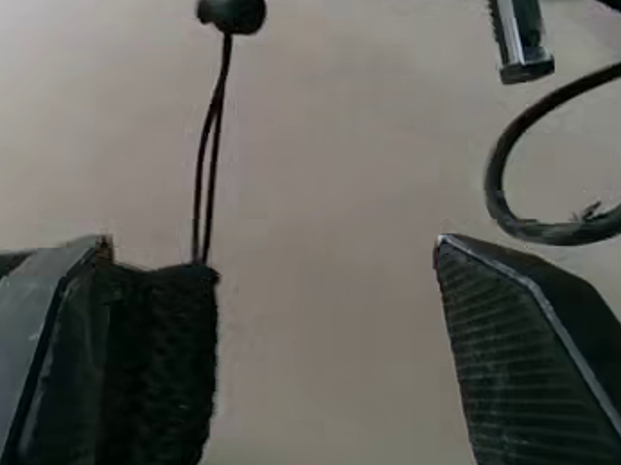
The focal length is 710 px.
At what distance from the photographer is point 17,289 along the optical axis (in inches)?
2.98

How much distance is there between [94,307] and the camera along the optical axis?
87 millimetres

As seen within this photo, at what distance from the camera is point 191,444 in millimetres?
140

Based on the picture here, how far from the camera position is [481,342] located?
92 mm

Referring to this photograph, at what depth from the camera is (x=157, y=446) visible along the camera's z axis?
13.7 centimetres

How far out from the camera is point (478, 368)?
9.3 cm

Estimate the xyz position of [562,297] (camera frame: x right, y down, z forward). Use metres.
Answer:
(0.026, 0.007, 0.079)

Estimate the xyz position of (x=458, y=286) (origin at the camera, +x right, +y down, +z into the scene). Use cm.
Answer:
(2.0, 0.7, 10.0)

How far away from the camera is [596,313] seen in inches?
3.02

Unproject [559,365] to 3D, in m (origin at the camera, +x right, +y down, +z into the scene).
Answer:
(0.024, 0.013, 0.073)

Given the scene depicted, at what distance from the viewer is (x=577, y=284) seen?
0.081m

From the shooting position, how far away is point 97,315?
0.088m

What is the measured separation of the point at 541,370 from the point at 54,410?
49 millimetres
